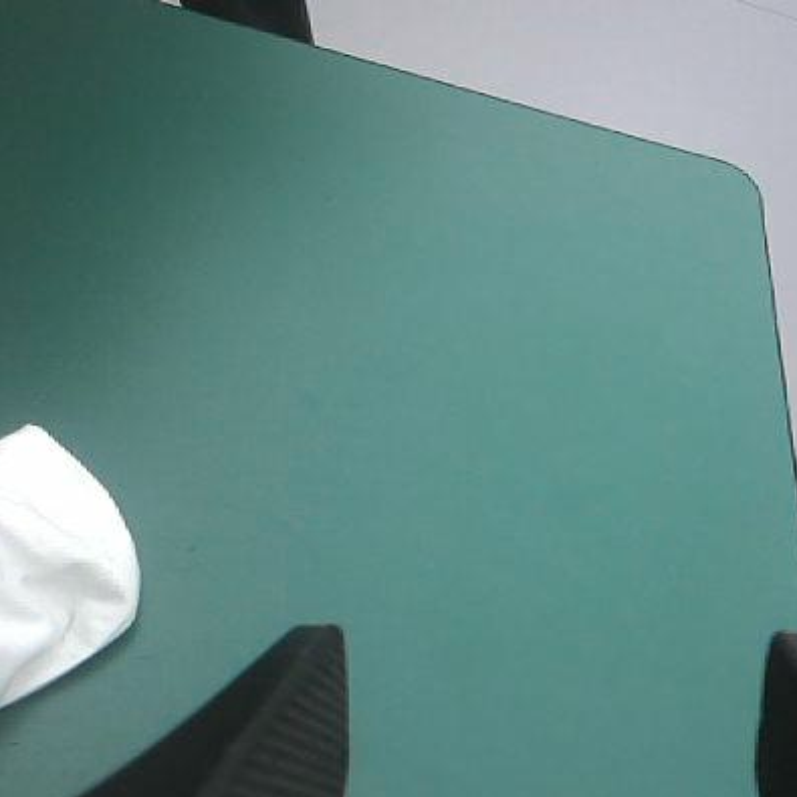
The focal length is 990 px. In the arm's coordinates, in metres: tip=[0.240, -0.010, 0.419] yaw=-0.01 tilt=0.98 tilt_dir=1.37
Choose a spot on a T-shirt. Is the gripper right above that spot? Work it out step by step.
T-shirt: pixel (1, 557)
Spot straight below the gripper: below the picture
Offset right in the picture ≈ -0.151 m
Offset up in the picture ≈ 0.153 m
Picture right, in the arm's axes = (cos(yaw), sin(yaw)) = (cos(-0.01), sin(-0.01)) = (1.000, -0.010)
Picture up, in the arm's axes = (-sin(yaw), cos(yaw)) = (0.010, 1.000)
Move = offset right × picture right + offset up × picture up = -0.151 × (1.000, -0.010) + 0.153 × (0.010, 1.000) = (-0.149, 0.155) m
New position = tip + move = (0.240, -0.010) + (-0.149, 0.155) = (0.091, 0.145) m
Distance to move = √((-0.149)² + 0.155²) = 0.215 m
Lined up (within 0.02 m)? 0.215 ≥ 0.02, so no
